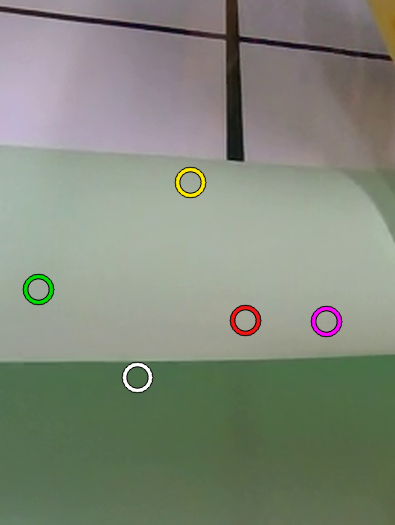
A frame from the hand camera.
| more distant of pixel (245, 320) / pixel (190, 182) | pixel (190, 182) |
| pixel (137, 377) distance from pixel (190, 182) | 0.06 meters |
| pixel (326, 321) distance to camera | 0.12 meters |
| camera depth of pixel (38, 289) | 0.12 meters |
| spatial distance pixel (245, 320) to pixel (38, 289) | 0.04 meters |
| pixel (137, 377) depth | 0.10 meters |
